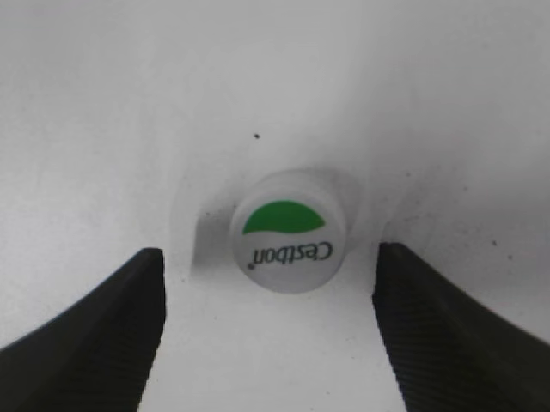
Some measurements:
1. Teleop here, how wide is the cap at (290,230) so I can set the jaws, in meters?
~0.031 m
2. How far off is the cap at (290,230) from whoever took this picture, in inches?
~4.3 in
